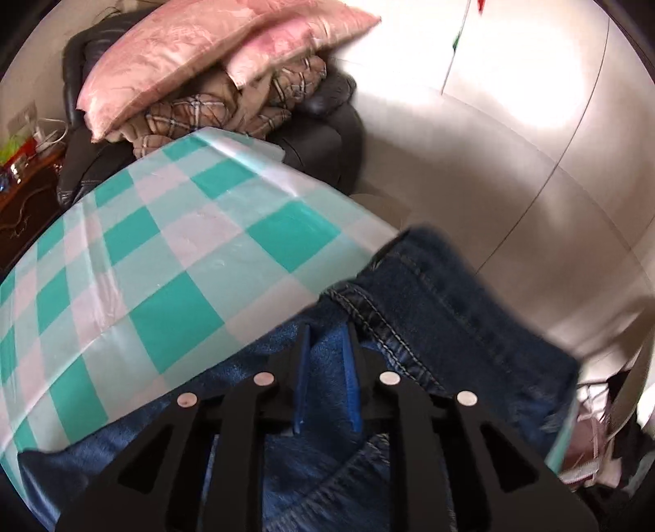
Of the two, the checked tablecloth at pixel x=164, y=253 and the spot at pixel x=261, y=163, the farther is the spot at pixel x=261, y=163.
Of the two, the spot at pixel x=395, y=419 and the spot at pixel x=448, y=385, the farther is the spot at pixel x=448, y=385.
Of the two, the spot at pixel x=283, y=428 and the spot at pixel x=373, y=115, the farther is the spot at pixel x=373, y=115.
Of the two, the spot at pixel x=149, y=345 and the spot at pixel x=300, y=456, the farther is the spot at pixel x=149, y=345.
